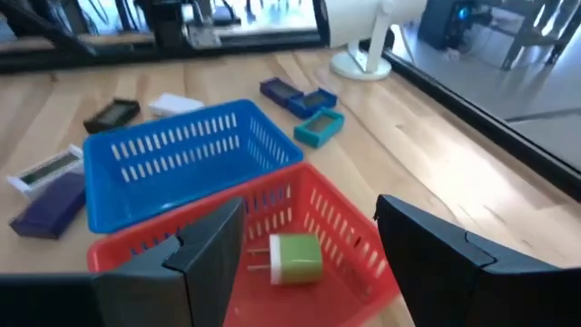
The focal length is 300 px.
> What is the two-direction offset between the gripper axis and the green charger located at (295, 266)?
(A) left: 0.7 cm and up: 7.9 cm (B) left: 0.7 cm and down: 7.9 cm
(B)
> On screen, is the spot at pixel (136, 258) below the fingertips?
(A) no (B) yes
(B)
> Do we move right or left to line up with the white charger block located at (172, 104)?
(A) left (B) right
(A)
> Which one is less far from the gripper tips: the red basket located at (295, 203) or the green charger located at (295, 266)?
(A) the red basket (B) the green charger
(B)
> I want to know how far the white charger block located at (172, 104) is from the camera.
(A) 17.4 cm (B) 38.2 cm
(B)
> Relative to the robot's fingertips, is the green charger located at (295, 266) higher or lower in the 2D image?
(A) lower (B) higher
(A)
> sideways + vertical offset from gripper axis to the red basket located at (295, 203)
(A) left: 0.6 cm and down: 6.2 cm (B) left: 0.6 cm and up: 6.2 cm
(A)
